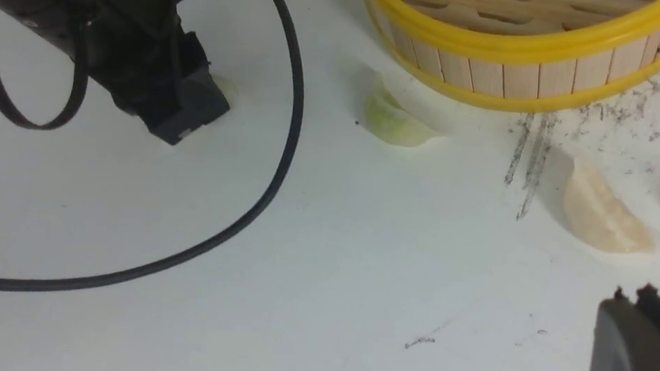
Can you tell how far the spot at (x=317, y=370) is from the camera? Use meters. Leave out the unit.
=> 0.34
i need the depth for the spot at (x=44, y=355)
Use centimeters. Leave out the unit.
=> 40
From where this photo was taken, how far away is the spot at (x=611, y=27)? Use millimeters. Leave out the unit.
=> 293
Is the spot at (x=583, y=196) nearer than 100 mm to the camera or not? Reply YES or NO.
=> NO
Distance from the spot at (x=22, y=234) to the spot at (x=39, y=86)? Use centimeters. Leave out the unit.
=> 11
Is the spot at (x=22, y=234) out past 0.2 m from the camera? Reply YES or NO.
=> YES
